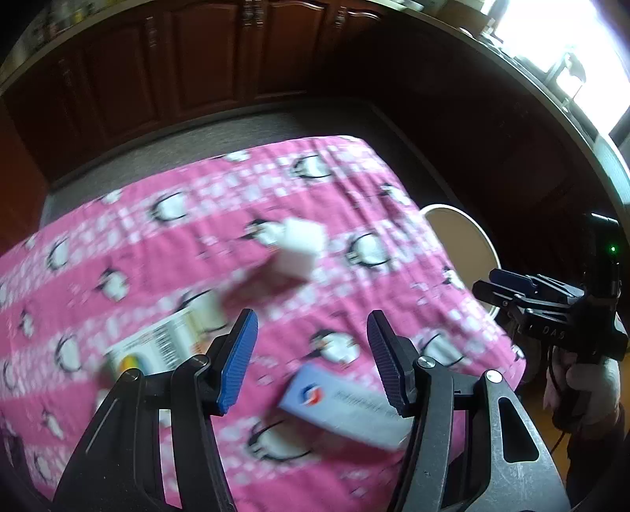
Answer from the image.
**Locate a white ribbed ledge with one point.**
not in this picture

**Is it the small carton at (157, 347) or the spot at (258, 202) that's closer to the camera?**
the small carton at (157, 347)

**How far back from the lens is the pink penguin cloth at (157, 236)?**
around 23.5 centimeters

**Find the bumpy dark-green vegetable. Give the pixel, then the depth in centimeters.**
no bumpy dark-green vegetable in this image

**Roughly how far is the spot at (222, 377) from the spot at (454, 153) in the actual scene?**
around 128.1 centimeters

